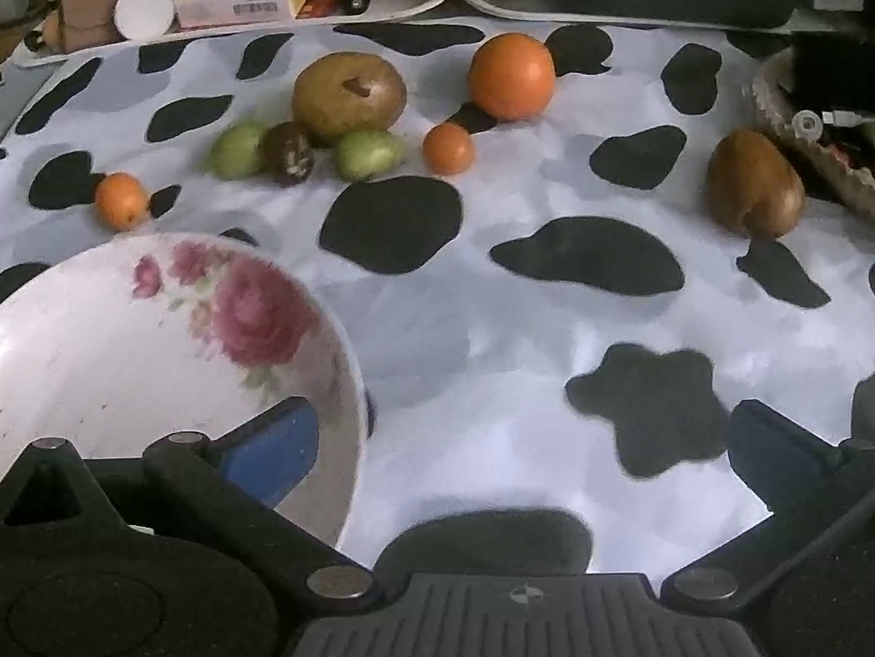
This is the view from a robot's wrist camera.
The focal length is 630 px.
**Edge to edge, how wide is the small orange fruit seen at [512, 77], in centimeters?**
5.0 cm.

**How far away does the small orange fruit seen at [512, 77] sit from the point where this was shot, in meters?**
0.338 m.

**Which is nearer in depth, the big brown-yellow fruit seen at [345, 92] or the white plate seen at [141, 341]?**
The white plate.

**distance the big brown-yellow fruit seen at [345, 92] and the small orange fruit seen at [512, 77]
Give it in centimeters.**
9.2 cm.

